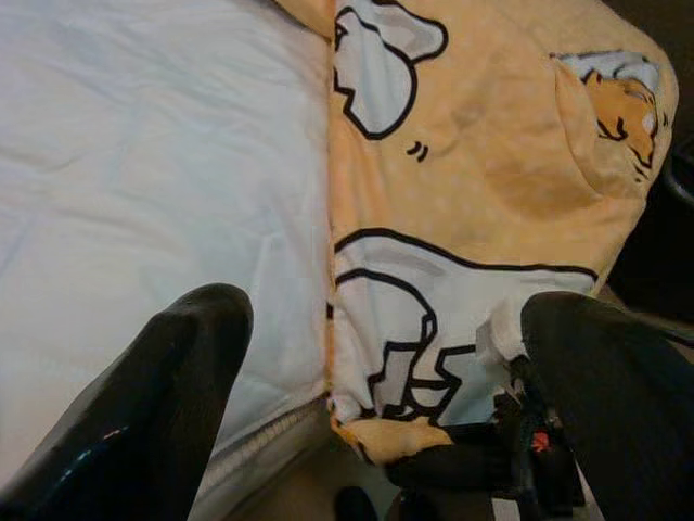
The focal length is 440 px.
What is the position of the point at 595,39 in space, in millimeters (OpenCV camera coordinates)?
(322, -292, 580)

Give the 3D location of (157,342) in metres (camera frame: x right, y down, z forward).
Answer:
(-0.031, 0.013, 0.071)

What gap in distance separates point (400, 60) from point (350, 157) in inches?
5.14

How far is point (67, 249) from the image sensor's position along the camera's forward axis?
0.22 meters

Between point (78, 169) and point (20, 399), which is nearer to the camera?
point (20, 399)

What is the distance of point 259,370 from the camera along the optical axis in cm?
26.1

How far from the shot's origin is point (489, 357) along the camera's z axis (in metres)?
0.22

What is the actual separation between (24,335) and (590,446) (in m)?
0.23

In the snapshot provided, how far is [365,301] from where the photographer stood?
0.30 m

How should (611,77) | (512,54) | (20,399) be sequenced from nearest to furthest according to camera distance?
(20,399), (512,54), (611,77)

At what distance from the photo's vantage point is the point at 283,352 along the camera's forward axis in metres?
0.27

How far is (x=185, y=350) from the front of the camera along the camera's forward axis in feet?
0.23

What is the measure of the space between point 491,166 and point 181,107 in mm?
252

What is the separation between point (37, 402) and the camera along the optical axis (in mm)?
197

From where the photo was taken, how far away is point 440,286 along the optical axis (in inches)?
13.13

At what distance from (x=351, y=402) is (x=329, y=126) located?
19.9 centimetres

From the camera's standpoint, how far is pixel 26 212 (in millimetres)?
225

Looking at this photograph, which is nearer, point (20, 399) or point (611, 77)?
point (20, 399)

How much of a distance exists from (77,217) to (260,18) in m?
0.24

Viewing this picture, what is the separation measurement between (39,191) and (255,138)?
0.427ft

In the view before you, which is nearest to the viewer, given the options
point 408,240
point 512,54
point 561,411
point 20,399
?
point 561,411

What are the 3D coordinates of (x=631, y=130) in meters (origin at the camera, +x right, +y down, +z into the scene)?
(0.334, -0.156, 0.525)
